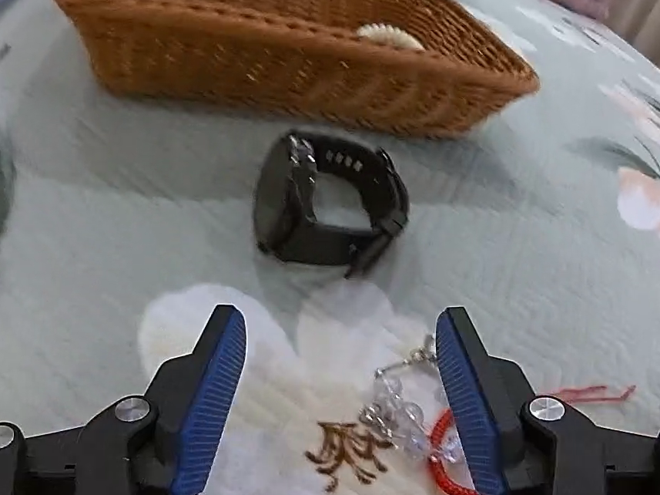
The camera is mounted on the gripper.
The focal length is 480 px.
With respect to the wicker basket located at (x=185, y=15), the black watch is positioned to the right in the frame.
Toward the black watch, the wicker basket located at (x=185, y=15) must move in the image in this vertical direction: down.
